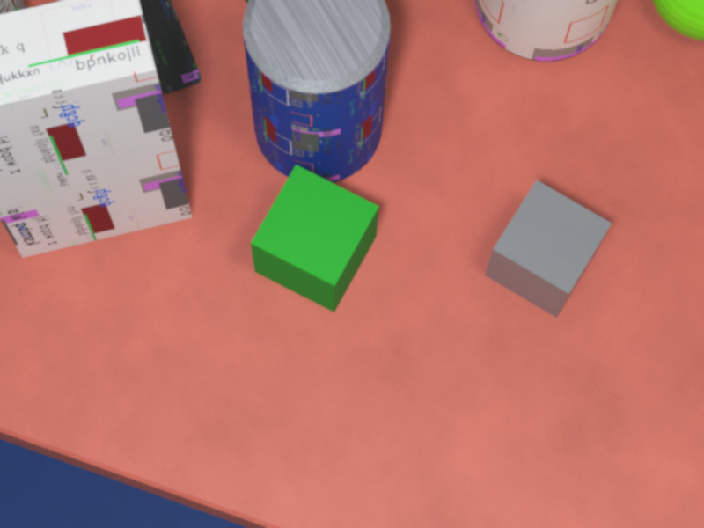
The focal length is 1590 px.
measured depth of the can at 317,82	701 mm
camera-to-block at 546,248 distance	763 mm
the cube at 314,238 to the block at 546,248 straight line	111 mm
